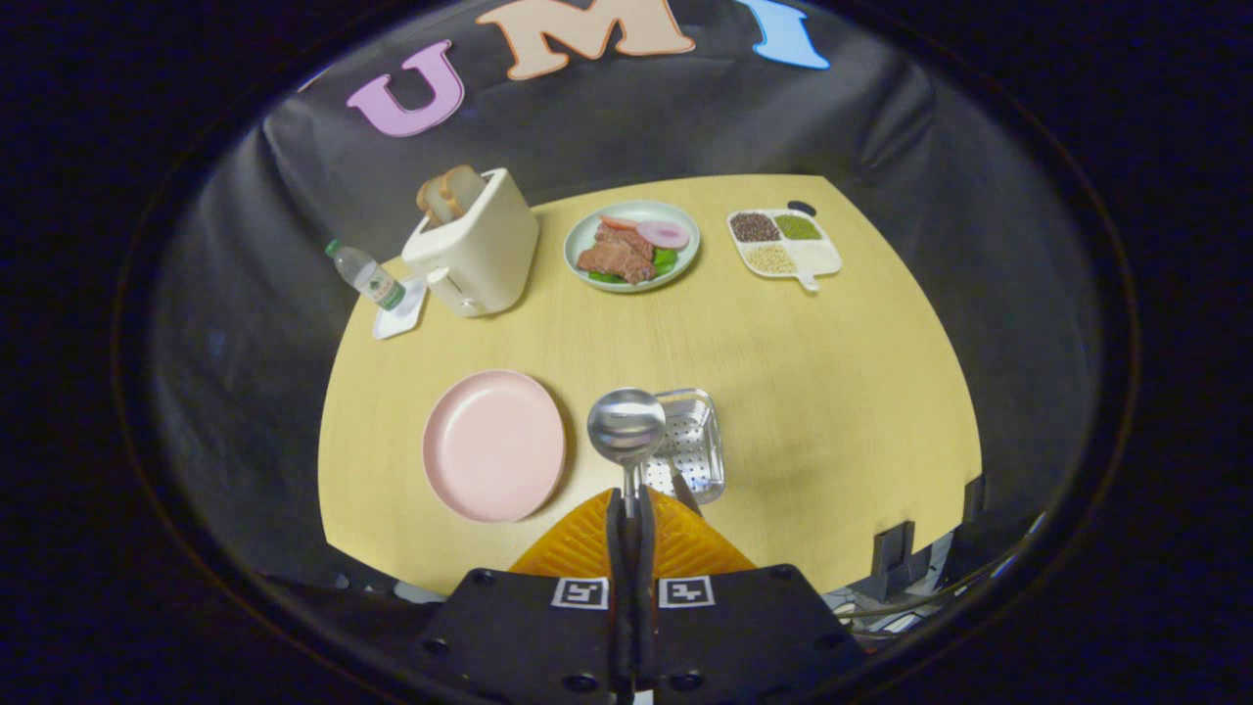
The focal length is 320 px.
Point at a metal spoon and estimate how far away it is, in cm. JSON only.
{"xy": [626, 427], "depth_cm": 16.4}
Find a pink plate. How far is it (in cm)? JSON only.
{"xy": [492, 444], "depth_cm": 35.6}
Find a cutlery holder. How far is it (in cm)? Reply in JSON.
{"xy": [693, 446], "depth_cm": 31.2}
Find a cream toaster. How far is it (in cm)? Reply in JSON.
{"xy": [475, 245], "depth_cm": 32.7}
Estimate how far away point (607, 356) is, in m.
0.392
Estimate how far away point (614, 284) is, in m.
0.398
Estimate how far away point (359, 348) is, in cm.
49.5
